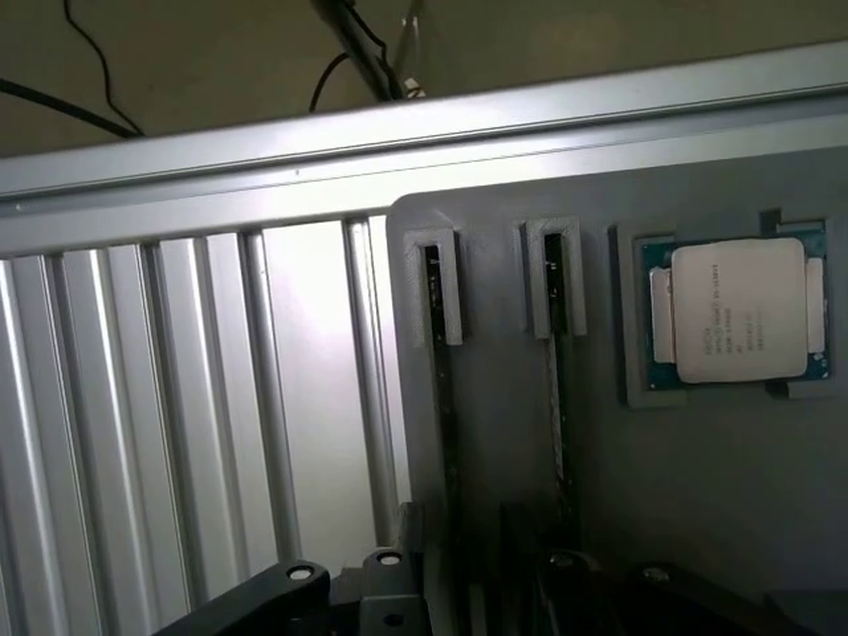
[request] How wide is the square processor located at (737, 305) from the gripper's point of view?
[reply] ~50 millimetres
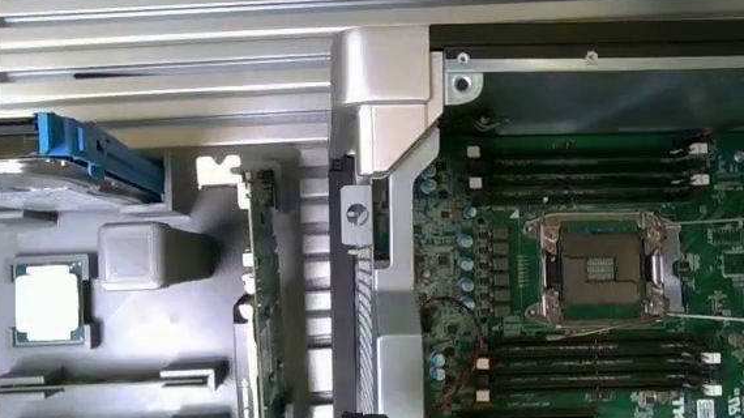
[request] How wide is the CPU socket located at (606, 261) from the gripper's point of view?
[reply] ~85 millimetres
